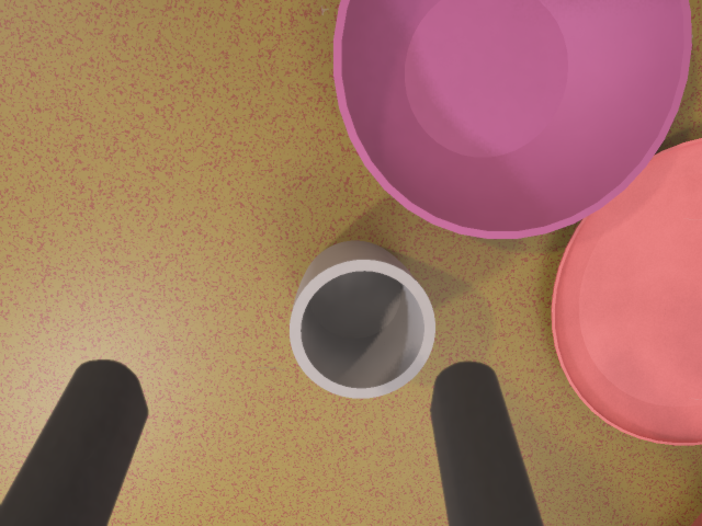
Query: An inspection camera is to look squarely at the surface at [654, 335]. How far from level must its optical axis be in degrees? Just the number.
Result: 90
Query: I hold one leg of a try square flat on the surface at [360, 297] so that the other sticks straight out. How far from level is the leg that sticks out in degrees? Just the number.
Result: 90
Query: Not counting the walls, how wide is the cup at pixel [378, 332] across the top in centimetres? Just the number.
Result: 4.6
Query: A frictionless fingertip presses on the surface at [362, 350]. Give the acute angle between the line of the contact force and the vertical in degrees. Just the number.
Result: 87
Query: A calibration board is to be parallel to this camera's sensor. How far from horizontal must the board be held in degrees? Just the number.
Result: 13
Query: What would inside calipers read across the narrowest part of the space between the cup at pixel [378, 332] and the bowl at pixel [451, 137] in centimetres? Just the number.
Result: 2.0
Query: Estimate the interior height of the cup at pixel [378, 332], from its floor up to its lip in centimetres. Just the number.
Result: 4.9
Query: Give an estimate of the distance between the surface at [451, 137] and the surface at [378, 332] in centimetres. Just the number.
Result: 9.5
